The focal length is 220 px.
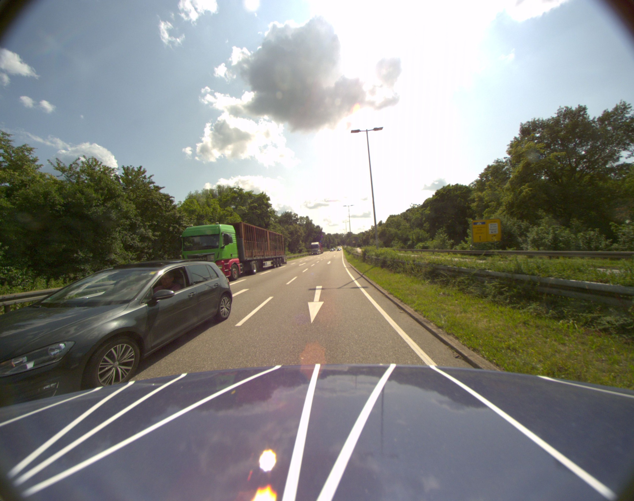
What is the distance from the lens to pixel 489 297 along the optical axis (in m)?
5.02

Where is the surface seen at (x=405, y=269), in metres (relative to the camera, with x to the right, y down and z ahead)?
(3.92, 0.77, 10.02)

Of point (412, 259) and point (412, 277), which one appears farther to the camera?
point (412, 259)

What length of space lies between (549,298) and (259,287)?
32.4ft

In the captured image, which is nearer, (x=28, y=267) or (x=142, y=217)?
(x=28, y=267)

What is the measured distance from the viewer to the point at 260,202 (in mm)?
44729

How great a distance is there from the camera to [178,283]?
13.6 feet

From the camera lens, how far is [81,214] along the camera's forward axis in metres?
11.0

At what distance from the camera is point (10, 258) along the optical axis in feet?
30.4

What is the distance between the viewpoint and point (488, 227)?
2181 centimetres

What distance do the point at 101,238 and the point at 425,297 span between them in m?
16.6

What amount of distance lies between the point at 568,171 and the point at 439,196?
37331mm

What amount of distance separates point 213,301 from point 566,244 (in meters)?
23.5

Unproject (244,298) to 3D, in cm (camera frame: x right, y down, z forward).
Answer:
(-280, 171, 842)

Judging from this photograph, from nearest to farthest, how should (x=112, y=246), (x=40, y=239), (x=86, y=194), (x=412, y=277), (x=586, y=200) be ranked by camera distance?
(x=412, y=277)
(x=40, y=239)
(x=86, y=194)
(x=112, y=246)
(x=586, y=200)

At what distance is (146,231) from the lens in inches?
659

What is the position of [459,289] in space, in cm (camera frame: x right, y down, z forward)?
(401, 102, 632)

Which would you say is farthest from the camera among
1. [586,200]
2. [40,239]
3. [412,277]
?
[586,200]

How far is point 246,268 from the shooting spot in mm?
16721

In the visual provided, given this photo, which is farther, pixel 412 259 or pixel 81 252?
pixel 81 252

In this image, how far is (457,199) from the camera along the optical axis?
196ft

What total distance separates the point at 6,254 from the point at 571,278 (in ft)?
60.6

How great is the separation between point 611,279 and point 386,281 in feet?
20.5
